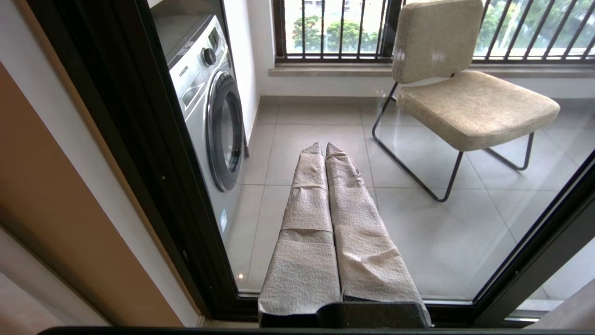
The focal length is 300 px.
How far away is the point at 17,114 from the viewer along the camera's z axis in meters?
0.415

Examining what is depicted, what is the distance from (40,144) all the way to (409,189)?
57.29 inches

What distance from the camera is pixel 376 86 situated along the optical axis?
6.584 feet

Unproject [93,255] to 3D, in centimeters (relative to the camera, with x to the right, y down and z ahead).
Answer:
(-44.3, 17.1, 64.8)

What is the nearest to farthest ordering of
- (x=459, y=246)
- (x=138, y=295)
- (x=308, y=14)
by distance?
(x=138, y=295) < (x=459, y=246) < (x=308, y=14)

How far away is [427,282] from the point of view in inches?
46.82

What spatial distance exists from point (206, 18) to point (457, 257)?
4.477 feet

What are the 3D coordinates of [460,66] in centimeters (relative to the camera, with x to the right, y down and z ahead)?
(88.7, -59.7, 164.1)

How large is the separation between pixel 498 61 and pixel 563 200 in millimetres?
1631

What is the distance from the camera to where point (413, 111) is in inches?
57.73

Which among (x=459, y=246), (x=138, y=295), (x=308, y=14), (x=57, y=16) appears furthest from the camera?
(x=308, y=14)

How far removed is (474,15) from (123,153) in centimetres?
171.0

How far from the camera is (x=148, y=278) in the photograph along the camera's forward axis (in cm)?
71.4

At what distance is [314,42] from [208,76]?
1199 millimetres

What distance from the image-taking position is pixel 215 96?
1.010 m

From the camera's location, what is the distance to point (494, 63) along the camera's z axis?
6.204ft

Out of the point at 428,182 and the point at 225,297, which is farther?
the point at 428,182

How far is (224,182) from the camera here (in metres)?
1.109

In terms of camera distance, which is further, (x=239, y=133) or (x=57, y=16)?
(x=239, y=133)

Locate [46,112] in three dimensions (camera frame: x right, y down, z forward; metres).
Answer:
(-0.365, -0.092, 0.433)

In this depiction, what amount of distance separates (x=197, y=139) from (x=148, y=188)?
0.302 m

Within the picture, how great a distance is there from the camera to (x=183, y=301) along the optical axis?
0.907 m

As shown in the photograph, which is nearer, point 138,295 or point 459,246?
point 138,295
